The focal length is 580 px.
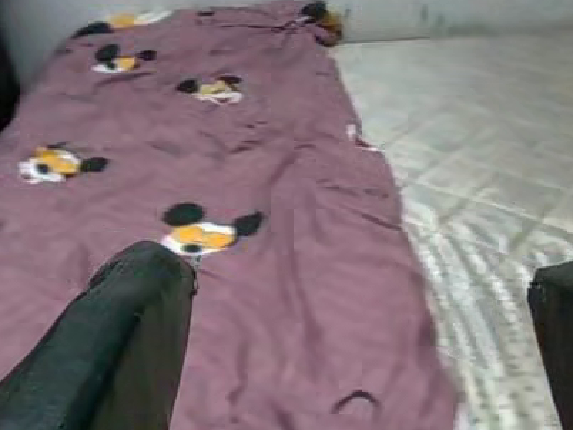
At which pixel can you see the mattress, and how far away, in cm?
[572, 155], 88.9 cm

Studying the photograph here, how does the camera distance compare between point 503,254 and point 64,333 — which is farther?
point 503,254

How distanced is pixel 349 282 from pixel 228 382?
7.03 inches

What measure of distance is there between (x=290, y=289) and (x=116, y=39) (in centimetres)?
87.7

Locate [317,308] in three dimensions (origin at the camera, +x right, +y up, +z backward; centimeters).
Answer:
(3.2, -9.8, -60.4)

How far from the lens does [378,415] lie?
1.579 ft

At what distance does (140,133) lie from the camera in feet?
3.245

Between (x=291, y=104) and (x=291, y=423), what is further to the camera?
(x=291, y=104)

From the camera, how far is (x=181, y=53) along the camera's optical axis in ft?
4.098

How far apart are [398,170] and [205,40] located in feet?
2.001

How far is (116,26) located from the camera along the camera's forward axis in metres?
1.333

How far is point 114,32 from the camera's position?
131.8 centimetres

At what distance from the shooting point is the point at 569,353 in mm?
86

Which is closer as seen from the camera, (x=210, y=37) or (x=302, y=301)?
(x=302, y=301)

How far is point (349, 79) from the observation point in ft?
3.980

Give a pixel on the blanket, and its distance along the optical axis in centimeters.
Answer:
(244,271), 67.8 centimeters

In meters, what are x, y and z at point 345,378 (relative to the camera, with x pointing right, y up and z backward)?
(0.054, -0.149, -0.523)

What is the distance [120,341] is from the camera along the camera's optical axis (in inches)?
2.67

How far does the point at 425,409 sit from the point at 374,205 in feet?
1.145
